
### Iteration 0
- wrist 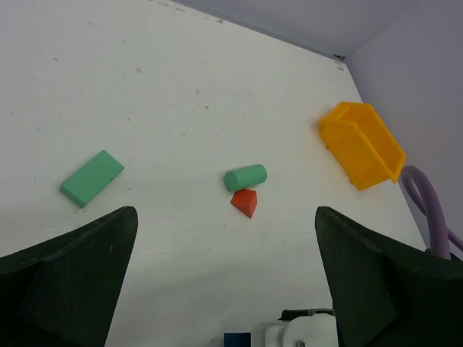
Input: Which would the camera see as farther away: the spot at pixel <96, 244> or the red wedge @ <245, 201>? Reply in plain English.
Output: The red wedge @ <245, 201> is the farther one.

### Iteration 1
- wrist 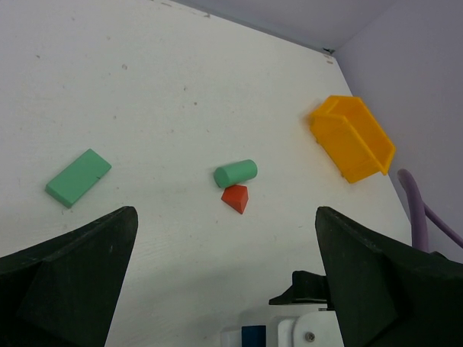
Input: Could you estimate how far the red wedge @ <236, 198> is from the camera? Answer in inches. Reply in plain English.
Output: 16.1 in from the camera.
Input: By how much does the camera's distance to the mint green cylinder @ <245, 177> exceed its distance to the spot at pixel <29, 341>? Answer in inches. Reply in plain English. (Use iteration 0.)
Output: Roughly 13.0 in farther from the camera.

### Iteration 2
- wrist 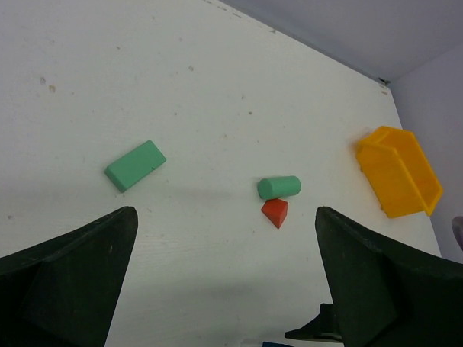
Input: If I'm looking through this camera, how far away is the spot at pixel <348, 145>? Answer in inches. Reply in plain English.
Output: 23.9 in.
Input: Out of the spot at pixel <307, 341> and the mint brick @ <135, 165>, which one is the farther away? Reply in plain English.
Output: the spot at pixel <307, 341>
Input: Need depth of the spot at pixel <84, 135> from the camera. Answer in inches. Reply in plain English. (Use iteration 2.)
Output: I'd say 12.1 in.
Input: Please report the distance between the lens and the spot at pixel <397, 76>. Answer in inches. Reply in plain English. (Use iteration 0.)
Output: Its depth is about 31.5 in.
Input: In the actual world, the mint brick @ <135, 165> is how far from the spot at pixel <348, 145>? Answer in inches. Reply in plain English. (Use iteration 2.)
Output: They're about 18.0 in apart.
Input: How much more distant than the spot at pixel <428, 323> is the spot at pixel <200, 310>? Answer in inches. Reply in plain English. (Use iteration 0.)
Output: I'd say 10.7 in.
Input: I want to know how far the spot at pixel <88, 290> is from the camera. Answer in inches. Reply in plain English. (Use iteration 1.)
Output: Around 4.1 in.
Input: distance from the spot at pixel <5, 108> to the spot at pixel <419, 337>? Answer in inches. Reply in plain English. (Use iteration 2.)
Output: About 13.4 in, straight-line.
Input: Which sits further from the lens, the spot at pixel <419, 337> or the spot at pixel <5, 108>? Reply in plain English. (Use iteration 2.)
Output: the spot at pixel <5, 108>
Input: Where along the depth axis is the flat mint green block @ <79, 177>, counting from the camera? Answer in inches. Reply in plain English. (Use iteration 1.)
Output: Approximately 11.7 in.
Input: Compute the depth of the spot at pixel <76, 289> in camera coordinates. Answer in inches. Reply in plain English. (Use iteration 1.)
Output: Depth: 3.8 in.
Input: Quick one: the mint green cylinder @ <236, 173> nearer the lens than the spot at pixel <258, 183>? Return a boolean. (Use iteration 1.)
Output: true
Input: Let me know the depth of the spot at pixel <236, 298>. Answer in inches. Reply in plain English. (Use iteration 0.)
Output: Somewhere near 14.3 in.
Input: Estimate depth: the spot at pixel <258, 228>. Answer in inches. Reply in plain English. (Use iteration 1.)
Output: The depth is 17.1 in.
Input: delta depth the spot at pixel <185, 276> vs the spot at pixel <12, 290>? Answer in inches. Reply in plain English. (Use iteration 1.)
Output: My estimate is 10.5 in.
